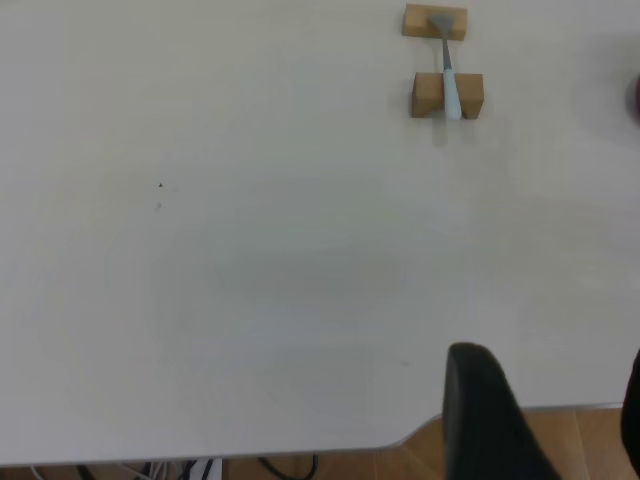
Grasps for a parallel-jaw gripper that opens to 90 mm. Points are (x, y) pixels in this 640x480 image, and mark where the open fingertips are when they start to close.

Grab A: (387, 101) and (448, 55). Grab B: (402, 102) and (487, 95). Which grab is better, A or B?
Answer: B

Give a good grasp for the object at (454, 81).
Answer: [[398, 101], [490, 120]]

